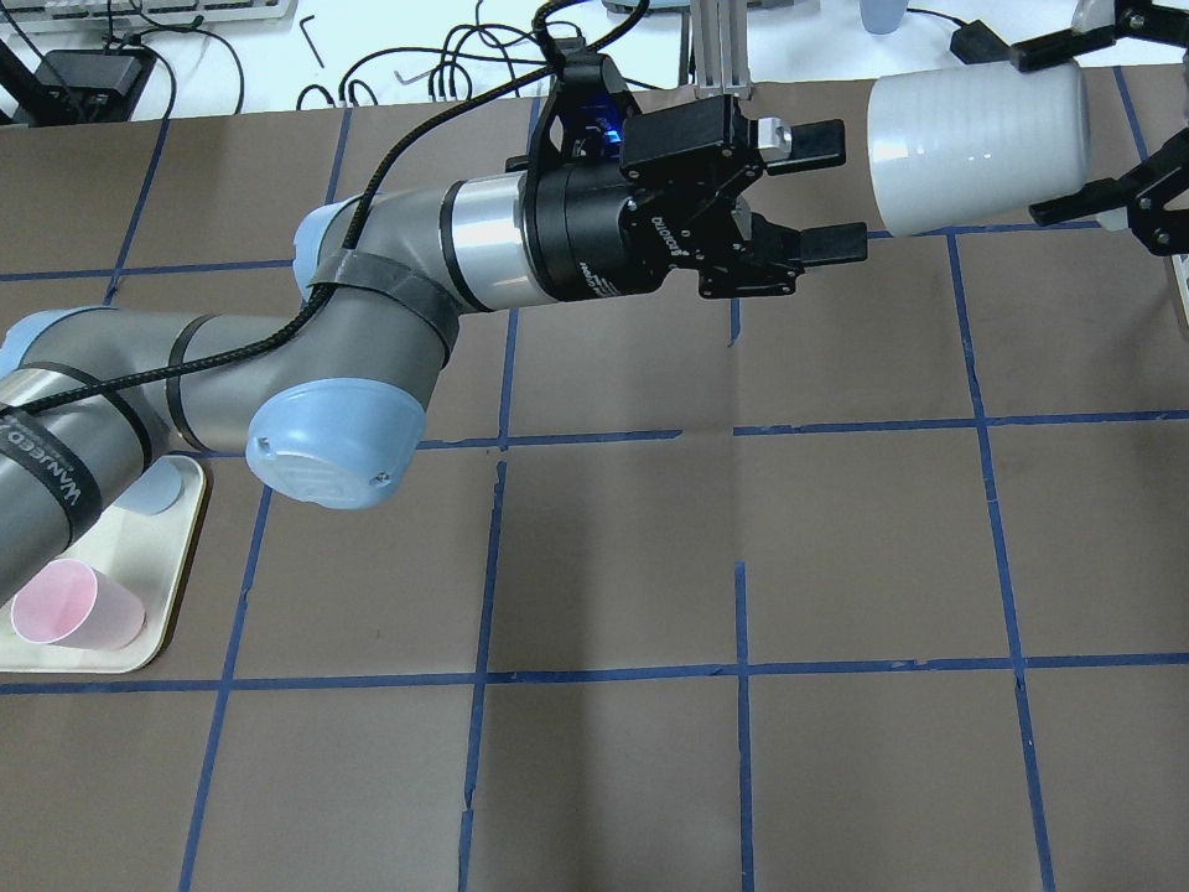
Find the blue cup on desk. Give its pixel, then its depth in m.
(881, 17), 1.189 m
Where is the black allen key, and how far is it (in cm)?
(302, 24), 129.0 cm
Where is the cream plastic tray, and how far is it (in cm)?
(113, 608), 78.2 cm
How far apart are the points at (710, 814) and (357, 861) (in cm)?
30.5
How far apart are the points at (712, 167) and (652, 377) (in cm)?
49.4
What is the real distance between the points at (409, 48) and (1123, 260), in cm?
100.9
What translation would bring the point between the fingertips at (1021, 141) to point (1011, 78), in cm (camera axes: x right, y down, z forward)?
-1.1, -1.9, -2.0
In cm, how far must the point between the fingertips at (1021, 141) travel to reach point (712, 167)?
14.4
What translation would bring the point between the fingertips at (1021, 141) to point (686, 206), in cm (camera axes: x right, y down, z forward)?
-14.8, 1.0, 6.4
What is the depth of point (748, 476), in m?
0.863
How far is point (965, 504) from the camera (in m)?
0.837
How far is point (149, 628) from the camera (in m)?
0.824
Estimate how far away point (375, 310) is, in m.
0.450
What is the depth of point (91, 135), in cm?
111.3
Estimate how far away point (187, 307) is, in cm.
99.0
